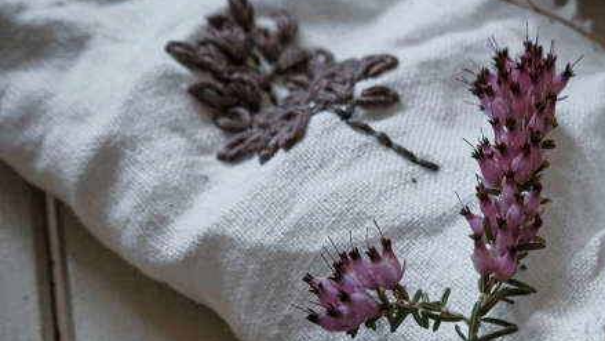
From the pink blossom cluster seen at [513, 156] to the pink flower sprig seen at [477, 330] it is 3cm.
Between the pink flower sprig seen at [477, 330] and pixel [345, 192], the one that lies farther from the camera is pixel [345, 192].
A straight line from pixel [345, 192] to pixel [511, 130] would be 4cm long.
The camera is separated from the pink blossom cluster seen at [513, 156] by 23cm.
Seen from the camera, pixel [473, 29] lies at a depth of 30cm.
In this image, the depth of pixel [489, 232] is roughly 23cm.
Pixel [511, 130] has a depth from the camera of 24cm.
